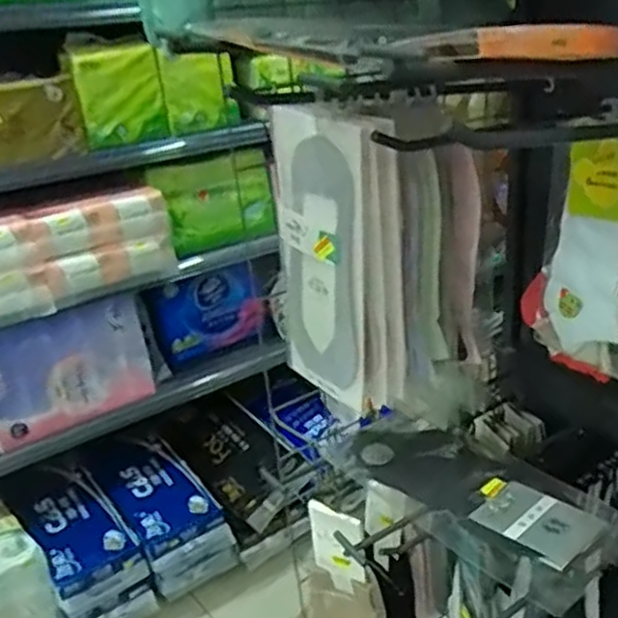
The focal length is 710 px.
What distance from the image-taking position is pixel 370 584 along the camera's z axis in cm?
69.1

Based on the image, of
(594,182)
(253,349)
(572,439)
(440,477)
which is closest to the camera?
(594,182)

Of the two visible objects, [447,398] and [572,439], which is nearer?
[447,398]

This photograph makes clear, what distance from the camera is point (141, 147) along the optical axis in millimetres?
1854

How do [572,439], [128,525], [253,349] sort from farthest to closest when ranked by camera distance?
[253,349] > [128,525] > [572,439]

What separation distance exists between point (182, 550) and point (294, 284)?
5.261 feet

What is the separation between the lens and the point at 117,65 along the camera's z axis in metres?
1.675

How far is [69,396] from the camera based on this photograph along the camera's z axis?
1.911m

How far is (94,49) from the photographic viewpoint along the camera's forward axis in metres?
1.655

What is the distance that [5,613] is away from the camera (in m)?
1.798

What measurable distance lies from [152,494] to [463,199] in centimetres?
174.9

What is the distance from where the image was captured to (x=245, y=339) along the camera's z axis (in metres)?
2.279

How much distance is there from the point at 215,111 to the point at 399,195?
4.770 feet

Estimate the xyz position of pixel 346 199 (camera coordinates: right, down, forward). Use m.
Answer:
(0.029, -0.074, 0.503)

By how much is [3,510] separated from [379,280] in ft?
5.649

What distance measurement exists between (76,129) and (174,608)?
1.358 meters

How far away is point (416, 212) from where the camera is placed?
20.90 inches

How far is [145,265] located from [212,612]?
1106mm

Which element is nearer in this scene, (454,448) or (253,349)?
(454,448)

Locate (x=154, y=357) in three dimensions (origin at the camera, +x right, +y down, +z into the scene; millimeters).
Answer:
(-416, 146, 2108)

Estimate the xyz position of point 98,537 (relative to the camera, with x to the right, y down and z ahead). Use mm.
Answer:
(-542, 613, 1974)

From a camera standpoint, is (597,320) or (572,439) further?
(572,439)

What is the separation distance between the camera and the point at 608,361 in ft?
1.817
